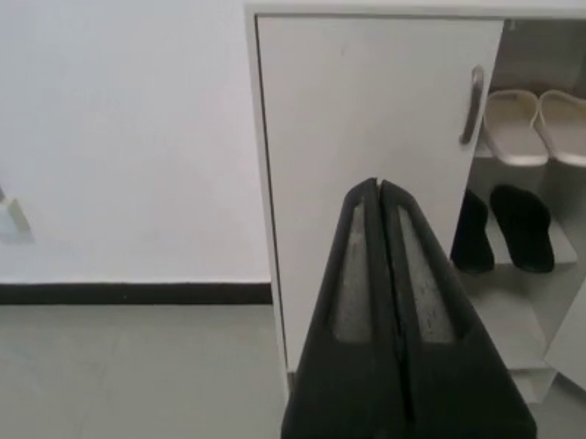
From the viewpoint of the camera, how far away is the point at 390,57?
445 millimetres

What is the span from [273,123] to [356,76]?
0.10 metres

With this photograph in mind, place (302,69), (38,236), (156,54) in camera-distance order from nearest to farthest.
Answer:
(302,69) → (156,54) → (38,236)

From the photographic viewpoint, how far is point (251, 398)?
2.997 ft

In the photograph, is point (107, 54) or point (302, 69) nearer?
point (302, 69)

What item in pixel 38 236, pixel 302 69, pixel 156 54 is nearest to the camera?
pixel 302 69

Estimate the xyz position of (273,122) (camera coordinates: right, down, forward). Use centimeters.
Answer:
(-1.9, -9.8, 48.7)

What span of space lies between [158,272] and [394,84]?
0.72 metres

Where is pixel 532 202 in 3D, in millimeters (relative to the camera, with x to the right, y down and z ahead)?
(399, -28, 768)

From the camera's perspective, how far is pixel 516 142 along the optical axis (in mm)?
576

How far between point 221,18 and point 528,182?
591 mm

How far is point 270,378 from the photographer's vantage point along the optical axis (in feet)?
3.08

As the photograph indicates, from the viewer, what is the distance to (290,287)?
2.131ft

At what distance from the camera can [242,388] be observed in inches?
36.58

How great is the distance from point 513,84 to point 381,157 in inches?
14.15

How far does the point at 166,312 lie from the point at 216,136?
444 mm

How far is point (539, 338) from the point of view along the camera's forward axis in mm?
829

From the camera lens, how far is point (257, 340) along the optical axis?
100.2 cm

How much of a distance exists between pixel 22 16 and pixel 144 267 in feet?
1.62

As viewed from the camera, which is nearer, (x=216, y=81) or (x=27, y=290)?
(x=216, y=81)

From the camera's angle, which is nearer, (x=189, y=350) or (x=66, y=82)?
(x=66, y=82)

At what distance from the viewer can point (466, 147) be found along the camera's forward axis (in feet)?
1.66

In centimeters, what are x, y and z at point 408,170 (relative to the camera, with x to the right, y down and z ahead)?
(12.8, -5.5, 52.6)
